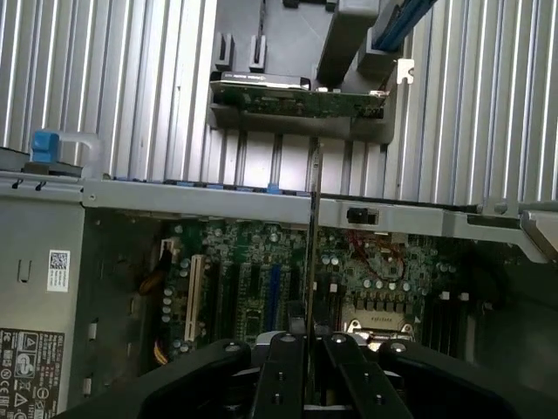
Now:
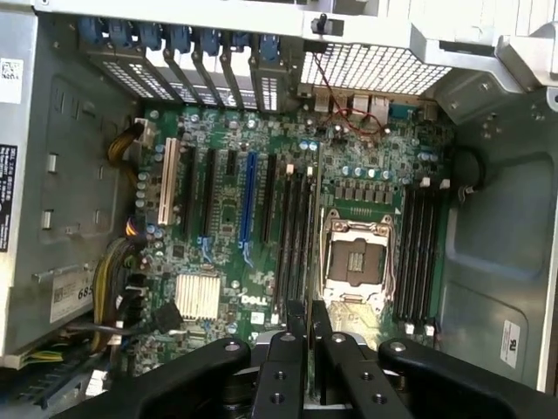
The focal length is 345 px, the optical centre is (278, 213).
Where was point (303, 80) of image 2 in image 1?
hidden
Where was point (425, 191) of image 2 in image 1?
[445, 303]
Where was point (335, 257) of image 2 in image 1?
hidden
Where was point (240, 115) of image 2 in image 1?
[262, 229]
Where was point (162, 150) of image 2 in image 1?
[187, 266]
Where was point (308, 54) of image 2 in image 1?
hidden
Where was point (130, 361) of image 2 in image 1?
out of view
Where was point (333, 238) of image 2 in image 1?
hidden
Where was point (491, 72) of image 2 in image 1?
[517, 244]
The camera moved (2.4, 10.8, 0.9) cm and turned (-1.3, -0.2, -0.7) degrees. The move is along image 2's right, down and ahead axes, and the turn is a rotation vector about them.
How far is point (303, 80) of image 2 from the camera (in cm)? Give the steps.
Same point in image 1: hidden, so can't triangulate
Depth by eye: about 30.9 cm
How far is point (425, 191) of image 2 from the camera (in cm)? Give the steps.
Same point in image 1: (445, 303)
Lens distortion: small
With the camera's turn undone = (445, 303) rotated by (1.3, 0.2, 0.7) degrees = (444, 297)
Disparity in y = 297 - 191 = 106 px
Pixels from centre = 297 - 213 = 84 px
Depth = (focal length * move down - pixels from centre * move ahead) / disparity = (345 * 10.8 - 84 * 0.9) / 106 = (3726 - 75.6) / 106 = 3650.4 / 106 = 34.4 cm
